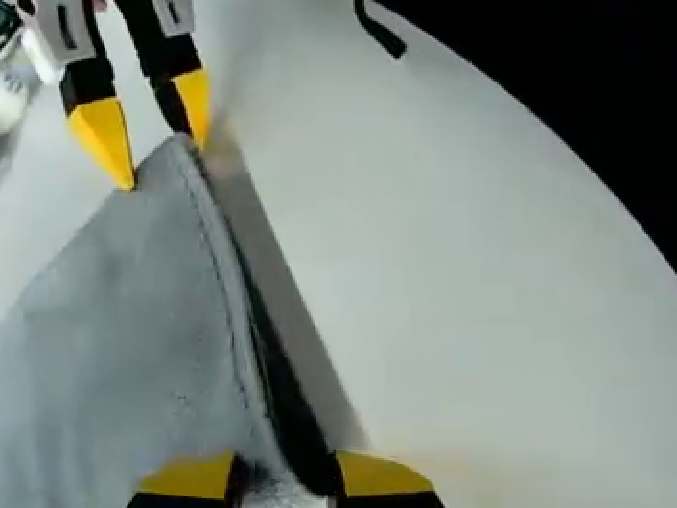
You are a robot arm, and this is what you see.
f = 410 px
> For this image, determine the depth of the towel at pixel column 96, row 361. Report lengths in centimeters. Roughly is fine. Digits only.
16
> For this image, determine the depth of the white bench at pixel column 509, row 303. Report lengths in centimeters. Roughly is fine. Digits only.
12
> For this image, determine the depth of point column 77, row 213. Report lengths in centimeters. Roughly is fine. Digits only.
25
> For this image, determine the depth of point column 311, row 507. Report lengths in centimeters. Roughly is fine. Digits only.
12
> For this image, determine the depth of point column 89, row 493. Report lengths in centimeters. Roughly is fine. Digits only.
13
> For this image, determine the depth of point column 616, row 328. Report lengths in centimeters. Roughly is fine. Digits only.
10
